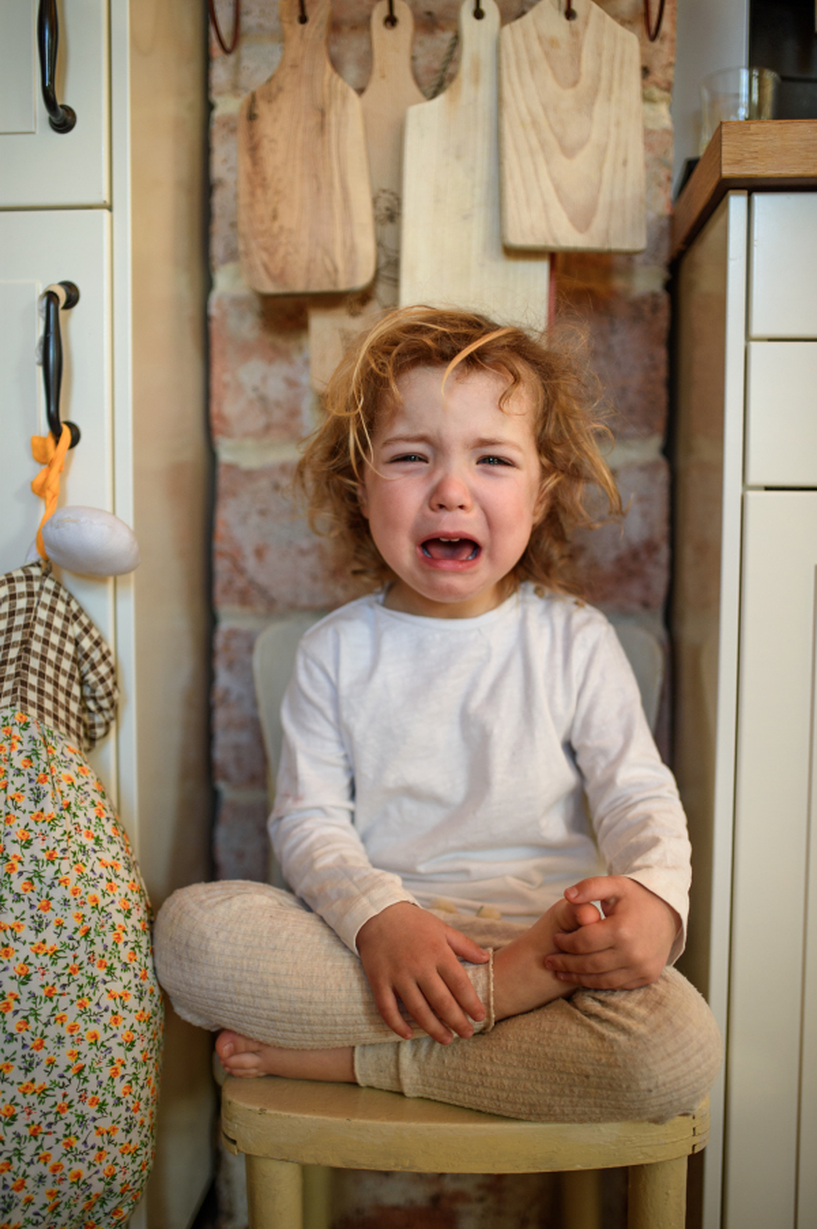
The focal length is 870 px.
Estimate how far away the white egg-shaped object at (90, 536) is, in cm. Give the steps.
Opposite edges: (43, 542), (137, 542)
Physical size: about 8.8 cm
Size in the image = 137 - 43 = 94 px
Depth = focal length * physical size / size in the image = 870 * 8.8 / 94 = 81.4 cm
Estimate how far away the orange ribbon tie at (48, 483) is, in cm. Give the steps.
Opposite edges: (46, 436), (46, 559)
Physical size: about 11.8 cm
Size in the image = 559 - 436 = 123 px
Depth = focal length * physical size / size in the image = 870 * 11.8 / 123 = 83.5 cm
